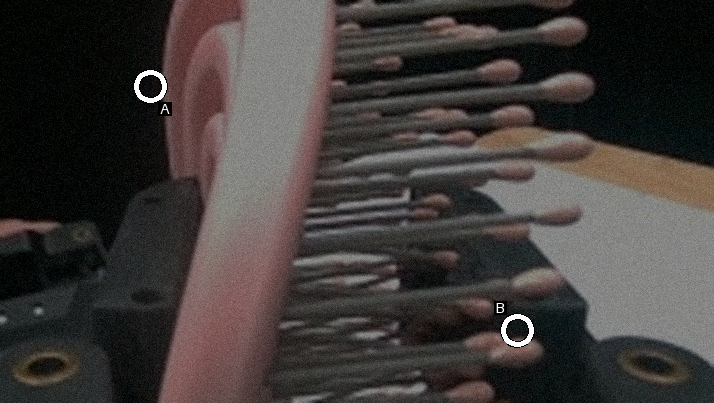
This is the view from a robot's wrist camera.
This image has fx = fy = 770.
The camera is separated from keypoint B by 0.08 meters.
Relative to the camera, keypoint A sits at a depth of 1.19 meters.
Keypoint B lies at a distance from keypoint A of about 1.17 meters.
